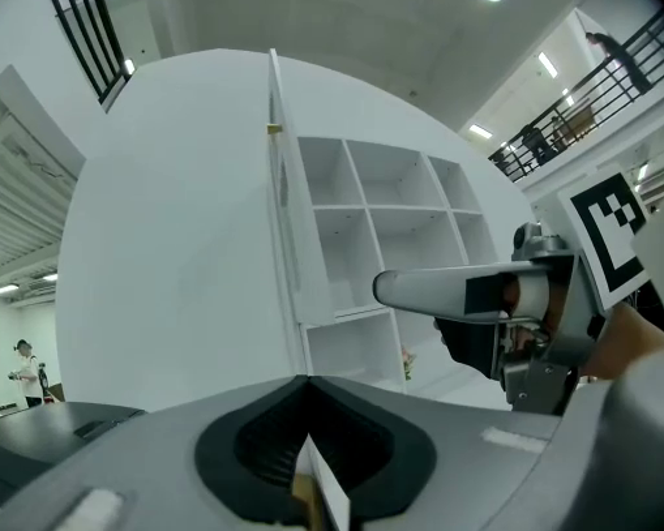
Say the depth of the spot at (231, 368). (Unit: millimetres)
That's 575 mm.
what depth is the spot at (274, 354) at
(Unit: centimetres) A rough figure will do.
64 cm or so.
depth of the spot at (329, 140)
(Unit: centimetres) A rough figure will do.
The depth is 69 cm.
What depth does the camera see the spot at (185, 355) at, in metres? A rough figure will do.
Around 0.54 m.
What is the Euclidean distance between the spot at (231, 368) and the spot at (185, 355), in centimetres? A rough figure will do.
About 18 cm, straight-line.
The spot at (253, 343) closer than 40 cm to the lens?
no
